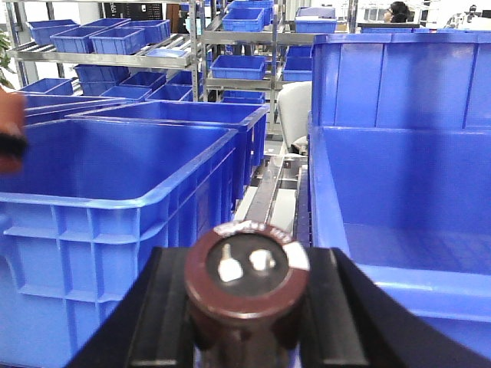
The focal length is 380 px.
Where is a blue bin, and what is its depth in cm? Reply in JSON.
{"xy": [104, 192], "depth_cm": 69.9}
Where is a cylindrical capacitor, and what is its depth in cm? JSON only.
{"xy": [246, 271], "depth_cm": 8.6}
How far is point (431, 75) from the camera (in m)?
0.569
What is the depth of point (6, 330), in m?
0.312
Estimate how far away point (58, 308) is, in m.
0.297
